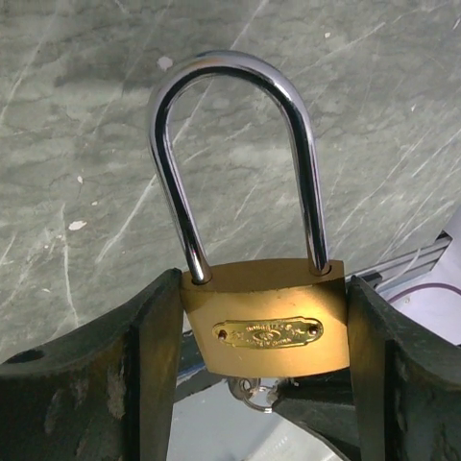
- In image coordinates where y increases downward, which object has the smaller y value: the shackle or the brass padlock?
A. the brass padlock
B. the shackle
- B.
- Scanning this photo from top to bottom, which do you reach first, the shackle or the brass padlock?
A. the shackle
B. the brass padlock
- A.
